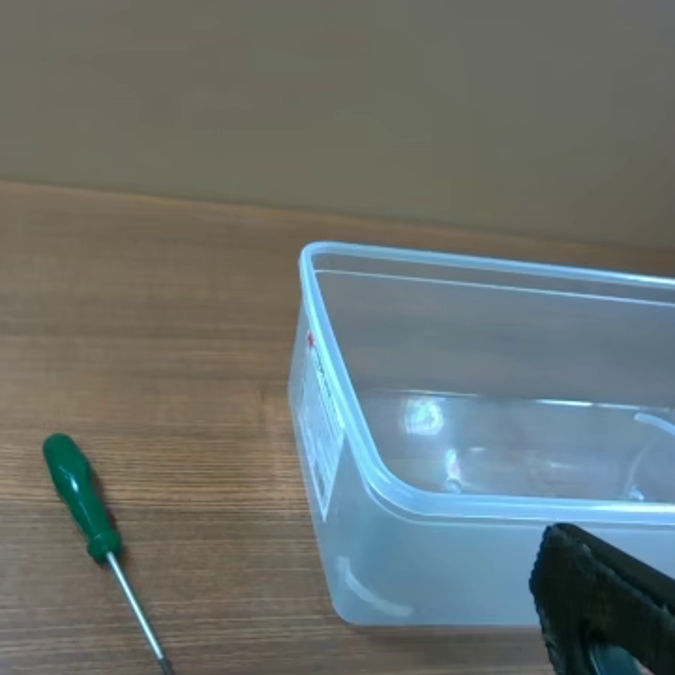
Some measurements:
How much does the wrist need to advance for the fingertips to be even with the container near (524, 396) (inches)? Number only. 10.8
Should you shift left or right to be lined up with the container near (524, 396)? right
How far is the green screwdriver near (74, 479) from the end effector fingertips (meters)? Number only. 0.210
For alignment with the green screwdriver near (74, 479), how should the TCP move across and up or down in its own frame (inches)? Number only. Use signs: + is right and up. (-3.3, -4.4)
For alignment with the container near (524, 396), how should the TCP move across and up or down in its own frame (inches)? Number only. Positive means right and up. (7.0, -5.5)
